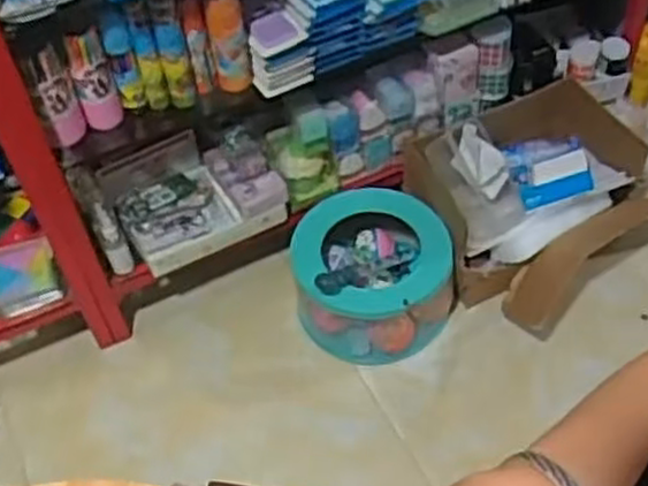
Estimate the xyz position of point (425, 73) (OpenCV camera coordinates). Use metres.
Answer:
(0.186, -0.312, 1.559)

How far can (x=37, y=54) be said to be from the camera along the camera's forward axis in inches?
46.68

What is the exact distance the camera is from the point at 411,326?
1539mm

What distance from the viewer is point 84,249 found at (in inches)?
56.43

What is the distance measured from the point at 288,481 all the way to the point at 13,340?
562 millimetres

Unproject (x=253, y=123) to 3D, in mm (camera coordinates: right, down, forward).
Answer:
(-131, -223, 1602)

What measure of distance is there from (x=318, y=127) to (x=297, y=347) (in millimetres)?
397

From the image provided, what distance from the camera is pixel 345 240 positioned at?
5.273 feet

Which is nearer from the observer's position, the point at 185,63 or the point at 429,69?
the point at 185,63

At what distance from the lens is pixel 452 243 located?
154.2 centimetres

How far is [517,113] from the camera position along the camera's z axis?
1657 millimetres

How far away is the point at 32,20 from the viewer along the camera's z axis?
110.7 centimetres

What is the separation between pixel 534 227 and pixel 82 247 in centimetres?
80.4

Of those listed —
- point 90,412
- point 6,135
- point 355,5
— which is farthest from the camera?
point 90,412

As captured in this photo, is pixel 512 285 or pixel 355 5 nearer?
pixel 355 5

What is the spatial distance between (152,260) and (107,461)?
0.345m

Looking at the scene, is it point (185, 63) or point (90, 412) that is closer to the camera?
point (185, 63)

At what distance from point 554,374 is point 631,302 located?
22.4cm

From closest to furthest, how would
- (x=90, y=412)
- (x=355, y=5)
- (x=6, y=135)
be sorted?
(x=6, y=135) → (x=355, y=5) → (x=90, y=412)

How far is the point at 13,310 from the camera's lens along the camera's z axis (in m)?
1.457

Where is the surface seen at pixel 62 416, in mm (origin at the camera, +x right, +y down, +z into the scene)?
(-450, 299, 1496)

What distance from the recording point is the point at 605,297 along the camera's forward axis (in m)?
1.619

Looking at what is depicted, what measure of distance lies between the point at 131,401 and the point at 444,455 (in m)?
0.553
